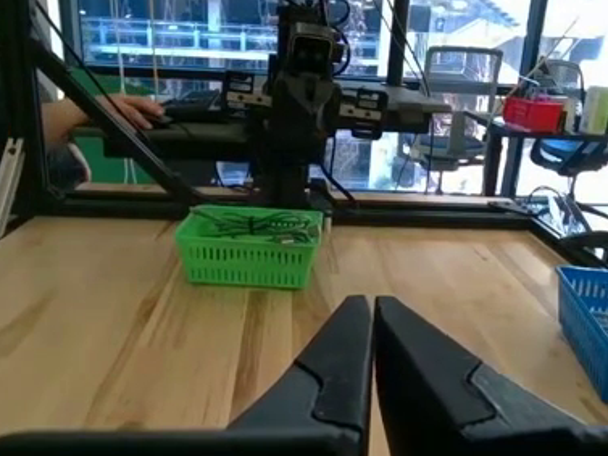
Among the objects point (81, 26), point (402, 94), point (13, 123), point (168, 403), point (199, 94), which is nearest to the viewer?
point (168, 403)

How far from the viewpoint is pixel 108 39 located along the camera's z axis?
11.299ft

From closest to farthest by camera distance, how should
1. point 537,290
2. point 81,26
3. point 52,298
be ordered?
1. point 52,298
2. point 537,290
3. point 81,26

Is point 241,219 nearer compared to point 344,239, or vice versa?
point 241,219

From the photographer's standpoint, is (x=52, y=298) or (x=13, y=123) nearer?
(x=52, y=298)

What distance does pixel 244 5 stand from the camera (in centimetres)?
340.3

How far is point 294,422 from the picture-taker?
5.8 centimetres

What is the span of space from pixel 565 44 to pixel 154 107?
10.941ft

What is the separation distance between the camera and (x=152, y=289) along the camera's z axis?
1.807 feet

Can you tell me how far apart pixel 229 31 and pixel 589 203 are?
108.08 inches

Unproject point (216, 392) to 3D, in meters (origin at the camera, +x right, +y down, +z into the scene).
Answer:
(-0.064, 0.123, 0.393)

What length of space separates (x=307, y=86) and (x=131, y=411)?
1.183 feet

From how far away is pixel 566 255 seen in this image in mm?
673

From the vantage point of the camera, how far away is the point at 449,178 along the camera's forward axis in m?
3.088

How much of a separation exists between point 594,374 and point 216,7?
11.358 feet

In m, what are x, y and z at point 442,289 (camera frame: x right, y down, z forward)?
(0.155, 0.068, 0.577)

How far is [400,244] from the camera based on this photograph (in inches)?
27.68

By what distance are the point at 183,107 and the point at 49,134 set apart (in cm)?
45.7

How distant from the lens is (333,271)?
60.9cm

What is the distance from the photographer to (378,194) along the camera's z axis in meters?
0.892

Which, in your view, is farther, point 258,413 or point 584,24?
point 584,24

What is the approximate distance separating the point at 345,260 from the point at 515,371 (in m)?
0.262

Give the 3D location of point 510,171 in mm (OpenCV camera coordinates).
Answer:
(1332, -364, 3308)
